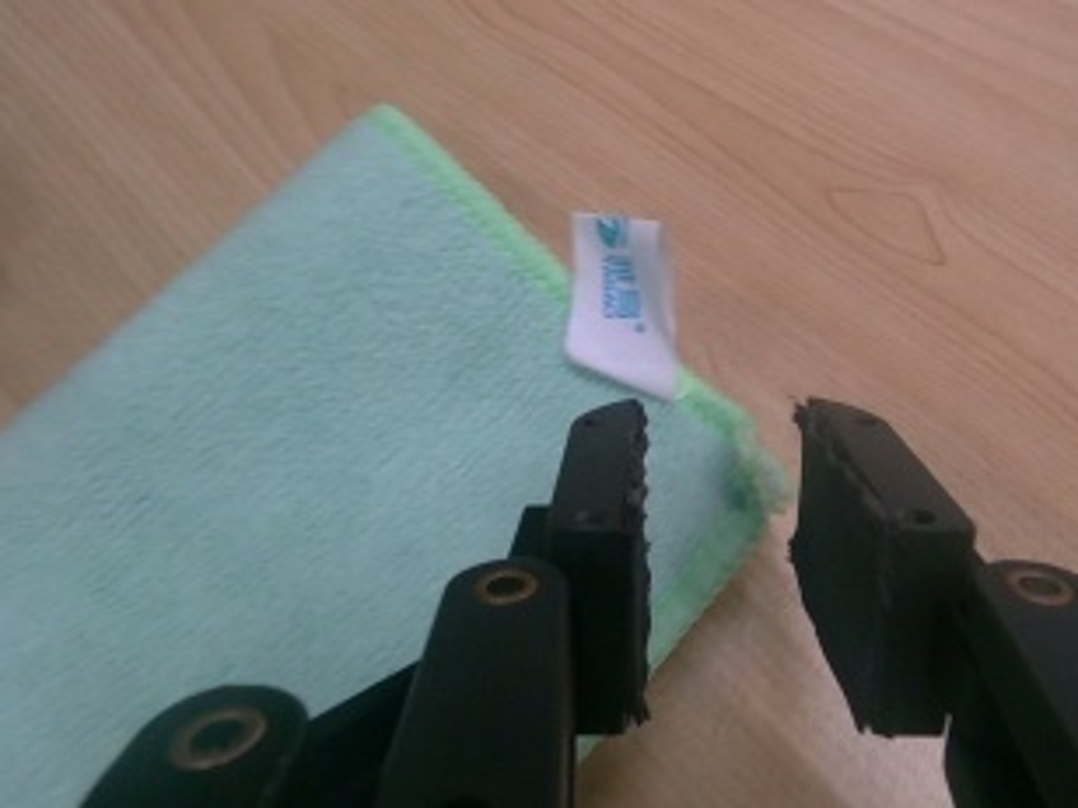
### Edge to edge, how wide is the small white label? Give it in mm. Just the number.
20

### Out of the towel and the small white label, which one is the farther away?
small white label

### What's the straight distance from the towel seen at (x=211, y=526) over to the small white label seen at (x=624, y=330)? Give it in mm. Just the number.
82

